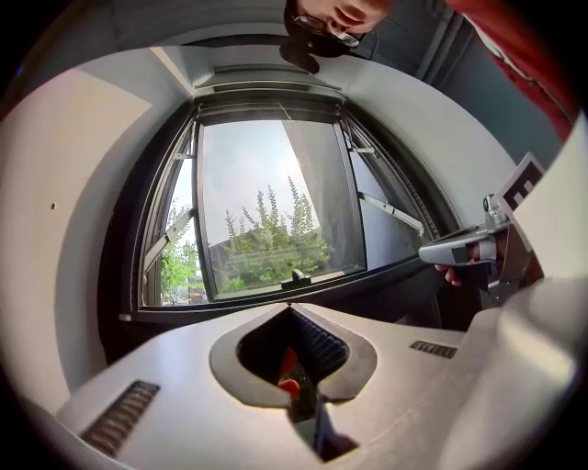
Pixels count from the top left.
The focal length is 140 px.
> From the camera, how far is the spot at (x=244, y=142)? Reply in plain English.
Approximately 49.7 cm.
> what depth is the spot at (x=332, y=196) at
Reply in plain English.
About 58.7 cm.
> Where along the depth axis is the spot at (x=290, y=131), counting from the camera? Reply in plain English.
Maybe 53.9 cm.
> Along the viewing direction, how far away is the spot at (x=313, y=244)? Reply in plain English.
The spot at (x=313, y=244) sits about 57.5 cm away.
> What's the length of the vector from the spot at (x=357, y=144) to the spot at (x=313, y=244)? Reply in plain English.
About 49.9 cm, straight-line.
